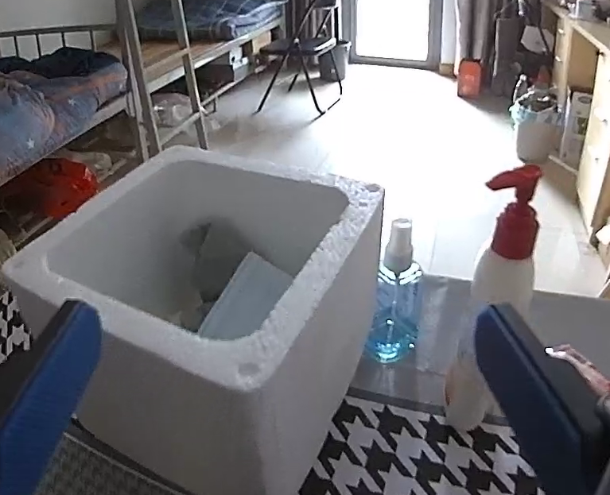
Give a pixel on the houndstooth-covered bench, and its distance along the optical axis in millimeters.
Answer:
(483,471), 303 millimeters

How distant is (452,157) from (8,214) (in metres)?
2.049

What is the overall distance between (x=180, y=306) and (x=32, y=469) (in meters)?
0.312

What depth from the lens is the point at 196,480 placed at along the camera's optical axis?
0.271 metres

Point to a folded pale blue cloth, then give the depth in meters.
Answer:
(246, 306), 0.306 meters

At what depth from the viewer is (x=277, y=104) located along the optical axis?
298.8cm

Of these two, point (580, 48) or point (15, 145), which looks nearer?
point (15, 145)

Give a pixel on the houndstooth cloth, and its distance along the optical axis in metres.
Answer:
(444,485), 0.297 metres

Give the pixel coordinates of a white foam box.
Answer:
(205, 368)

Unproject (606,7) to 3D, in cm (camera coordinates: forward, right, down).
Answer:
(209.5, 171.5, -125.5)

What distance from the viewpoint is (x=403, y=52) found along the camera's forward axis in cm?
358.5

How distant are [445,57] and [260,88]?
148.2 cm

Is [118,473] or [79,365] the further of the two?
[118,473]

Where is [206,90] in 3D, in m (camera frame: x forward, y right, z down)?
(2.884, -0.616, -0.972)

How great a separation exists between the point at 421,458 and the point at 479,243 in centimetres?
158.0

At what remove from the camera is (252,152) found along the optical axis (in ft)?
7.891

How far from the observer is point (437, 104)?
2.957m

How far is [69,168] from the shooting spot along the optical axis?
5.802 feet

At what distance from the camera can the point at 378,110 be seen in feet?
9.416

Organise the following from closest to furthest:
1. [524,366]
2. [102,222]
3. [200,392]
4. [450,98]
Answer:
[524,366], [200,392], [102,222], [450,98]

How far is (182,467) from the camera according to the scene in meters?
0.268
